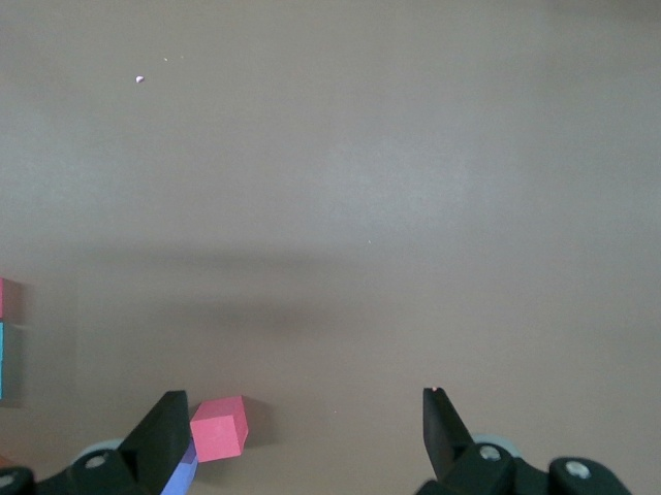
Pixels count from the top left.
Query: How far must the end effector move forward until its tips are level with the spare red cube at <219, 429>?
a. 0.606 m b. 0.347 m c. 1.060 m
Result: b
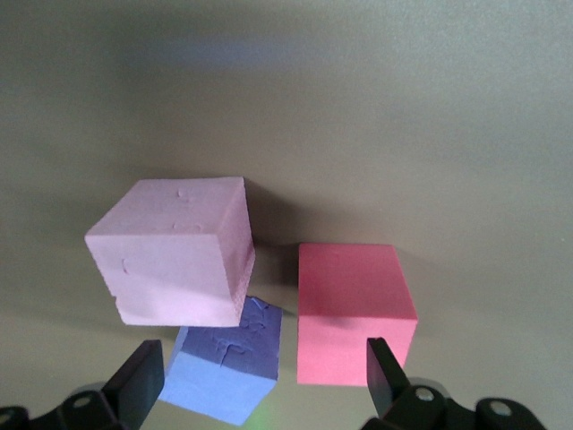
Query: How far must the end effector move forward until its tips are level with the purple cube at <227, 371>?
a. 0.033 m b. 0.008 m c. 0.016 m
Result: a
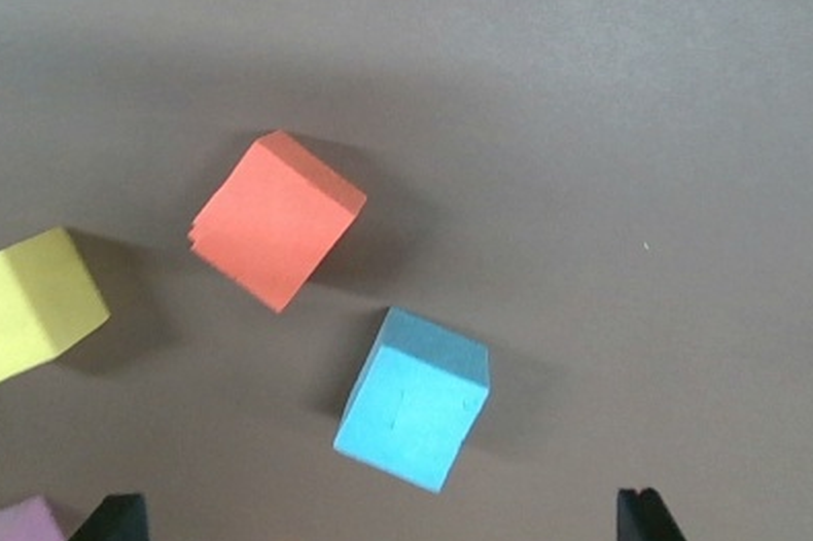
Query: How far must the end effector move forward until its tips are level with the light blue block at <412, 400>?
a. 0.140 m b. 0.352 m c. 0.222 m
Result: c
